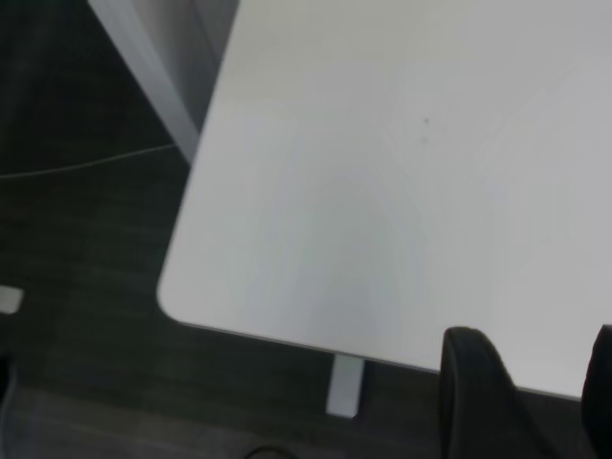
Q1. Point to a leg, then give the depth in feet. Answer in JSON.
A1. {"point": [346, 384], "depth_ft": 4.8}

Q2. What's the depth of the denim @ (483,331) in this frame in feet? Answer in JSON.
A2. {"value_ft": null}

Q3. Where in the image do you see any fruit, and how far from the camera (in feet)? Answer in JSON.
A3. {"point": null, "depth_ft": null}

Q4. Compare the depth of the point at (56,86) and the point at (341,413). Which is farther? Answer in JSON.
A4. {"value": "point at (56,86)"}

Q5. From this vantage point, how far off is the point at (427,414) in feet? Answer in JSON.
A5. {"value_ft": 4.7}

